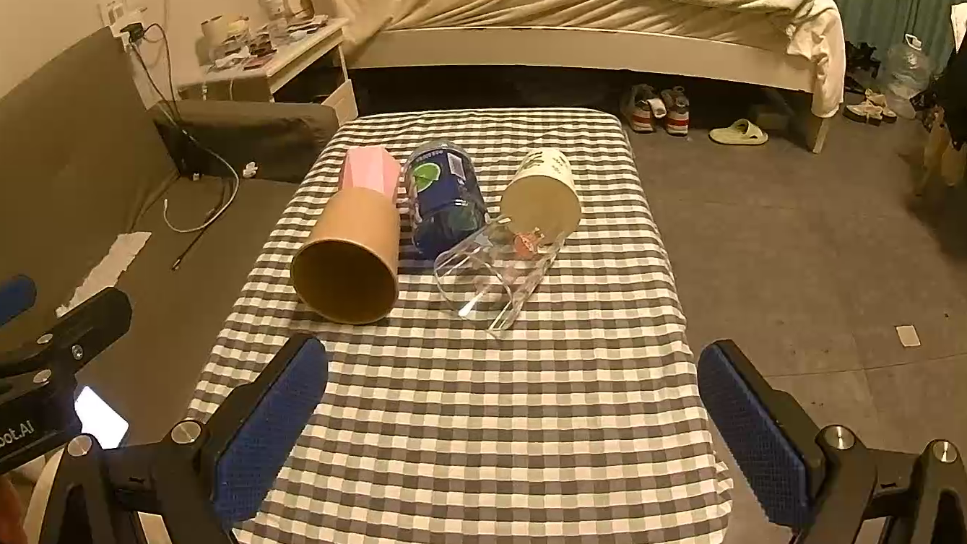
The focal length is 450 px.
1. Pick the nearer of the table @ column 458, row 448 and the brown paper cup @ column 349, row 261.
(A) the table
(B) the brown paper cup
A
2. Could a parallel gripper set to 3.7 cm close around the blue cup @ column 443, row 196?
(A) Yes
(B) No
B
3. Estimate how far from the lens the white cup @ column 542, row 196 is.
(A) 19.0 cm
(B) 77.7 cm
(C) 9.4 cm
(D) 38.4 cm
D
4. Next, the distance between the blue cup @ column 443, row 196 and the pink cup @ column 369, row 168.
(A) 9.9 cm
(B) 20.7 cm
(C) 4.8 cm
A
